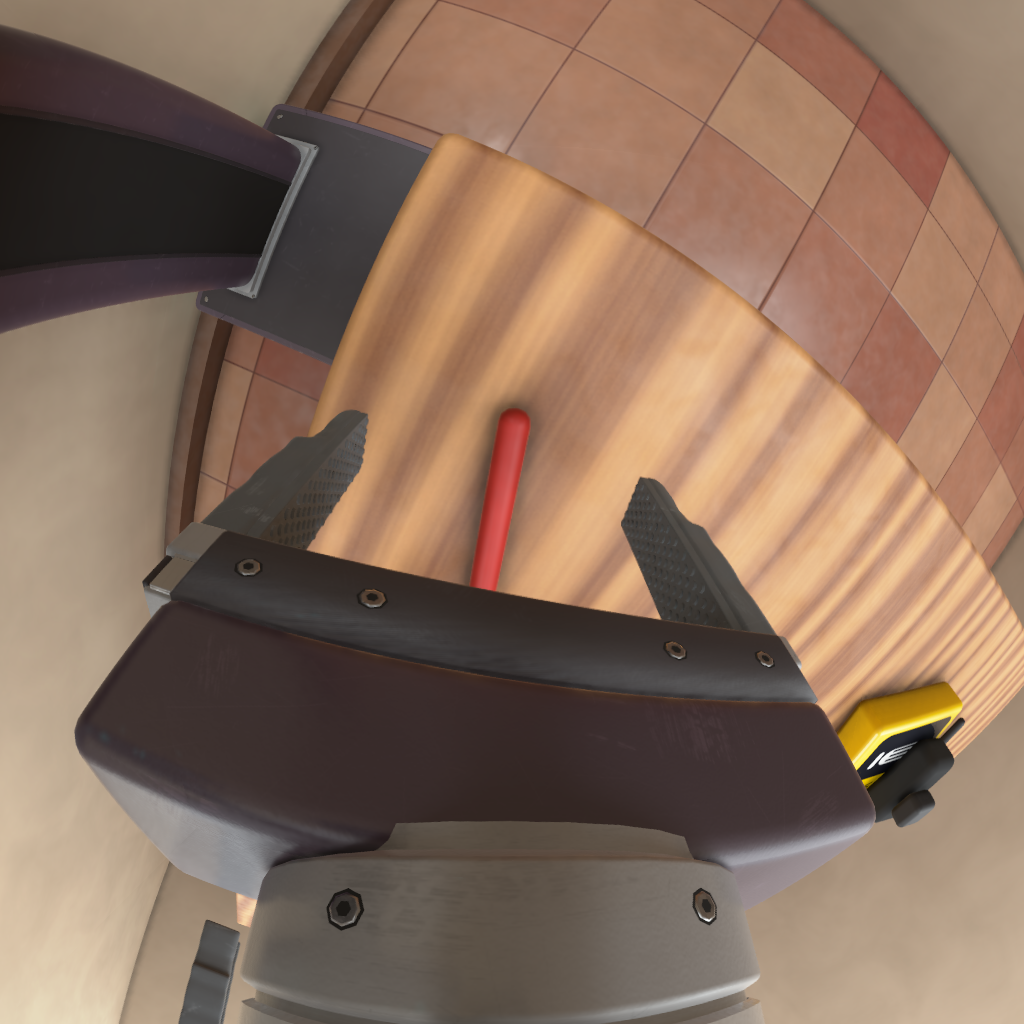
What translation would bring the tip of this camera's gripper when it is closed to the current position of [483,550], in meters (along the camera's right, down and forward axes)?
(-0.011, 0.037, 0.064)

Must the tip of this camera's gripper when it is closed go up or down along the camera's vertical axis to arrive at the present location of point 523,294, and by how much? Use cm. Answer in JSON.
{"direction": "up", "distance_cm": 8.5}

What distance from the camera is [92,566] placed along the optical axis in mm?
709

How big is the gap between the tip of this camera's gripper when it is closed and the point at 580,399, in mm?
70

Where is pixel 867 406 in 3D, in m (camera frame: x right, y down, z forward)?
(0.959, -0.285, 0.983)

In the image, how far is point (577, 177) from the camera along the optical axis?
0.77 meters

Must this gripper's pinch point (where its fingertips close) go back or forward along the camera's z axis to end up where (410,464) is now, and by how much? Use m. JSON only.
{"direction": "forward", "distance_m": 0.057}

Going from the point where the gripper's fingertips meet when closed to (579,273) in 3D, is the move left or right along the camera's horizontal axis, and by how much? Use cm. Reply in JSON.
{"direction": "right", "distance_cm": 3.6}

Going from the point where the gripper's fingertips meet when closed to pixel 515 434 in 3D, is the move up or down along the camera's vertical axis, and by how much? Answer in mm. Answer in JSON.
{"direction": "up", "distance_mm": 20}

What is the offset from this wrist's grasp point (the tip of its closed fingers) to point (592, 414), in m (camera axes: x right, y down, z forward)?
(0.045, -0.033, 0.046)

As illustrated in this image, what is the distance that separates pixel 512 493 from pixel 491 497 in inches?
0.42

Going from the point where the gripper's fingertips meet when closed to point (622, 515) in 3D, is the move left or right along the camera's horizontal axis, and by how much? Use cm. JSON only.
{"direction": "right", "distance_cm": 6.7}

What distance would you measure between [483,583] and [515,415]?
0.10 m

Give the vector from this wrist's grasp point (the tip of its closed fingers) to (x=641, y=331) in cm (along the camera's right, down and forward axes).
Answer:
(6.8, -7.2, 2.6)

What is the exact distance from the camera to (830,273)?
2.723 feet

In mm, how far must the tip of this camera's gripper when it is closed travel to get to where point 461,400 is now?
60

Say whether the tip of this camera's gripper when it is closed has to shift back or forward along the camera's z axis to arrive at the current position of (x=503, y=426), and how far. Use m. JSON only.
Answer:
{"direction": "forward", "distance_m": 0.034}

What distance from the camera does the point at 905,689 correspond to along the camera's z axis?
0.37 metres

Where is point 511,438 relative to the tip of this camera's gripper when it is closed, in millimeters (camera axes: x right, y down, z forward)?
(4, -18, 34)
